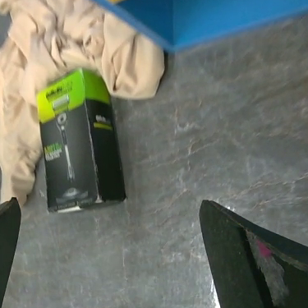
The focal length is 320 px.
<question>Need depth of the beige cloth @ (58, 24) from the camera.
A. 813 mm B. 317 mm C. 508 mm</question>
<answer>C. 508 mm</answer>
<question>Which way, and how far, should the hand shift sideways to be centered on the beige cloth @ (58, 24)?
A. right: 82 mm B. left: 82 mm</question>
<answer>B. left: 82 mm</answer>
